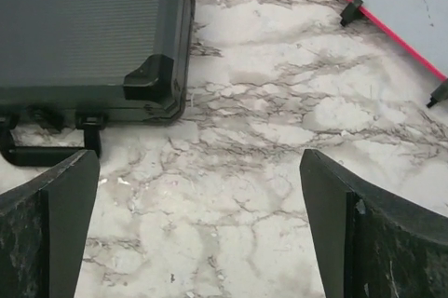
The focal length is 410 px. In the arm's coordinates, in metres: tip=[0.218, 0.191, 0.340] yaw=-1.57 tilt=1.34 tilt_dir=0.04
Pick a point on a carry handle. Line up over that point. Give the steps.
Carry handle: pixel (21, 155)
Spot straight below the gripper: (254, 258)
Gap right in the picture ≈ -0.284 m
Gap up in the picture ≈ 0.122 m
Picture right, in the arm's axes = (cos(yaw), sin(yaw)) = (cos(-1.57), sin(-1.57)) = (0.001, -1.000)
Picture up, in the arm's axes = (-sin(yaw), cos(yaw)) = (1.000, 0.001)
Move = gap right · picture right + gap up · picture up = -0.284 · (0.001, -1.000) + 0.122 · (1.000, 0.001) = (0.122, 0.284) m
Target = tip + move = (0.218, 0.191) + (0.122, 0.284) = (0.340, 0.475) m
Length of the move = √(0.122² + 0.284²) = 0.309 m
Already lined up (within 0.02 m)? 0.309 ≥ 0.02, so no
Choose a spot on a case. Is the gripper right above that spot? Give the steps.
Case: pixel (54, 51)
Spot straight below the gripper: (254, 258)
Gap right in the picture ≈ -0.218 m
Gap up in the picture ≈ 0.220 m
Picture right, in the arm's axes = (cos(yaw), sin(yaw)) = (cos(-1.57), sin(-1.57)) = (0.001, -1.000)
Picture up, in the arm's axes = (-sin(yaw), cos(yaw)) = (1.000, 0.001)
Move = gap right · picture right + gap up · picture up = -0.218 · (0.001, -1.000) + 0.220 · (1.000, 0.001) = (0.220, 0.218) m
Target = tip + move = (0.218, 0.191) + (0.220, 0.218) = (0.438, 0.409) m
Length of the move = √(0.220² + 0.218²) = 0.310 m
Lined up (within 0.02 m)? 0.310 ≥ 0.02, so no
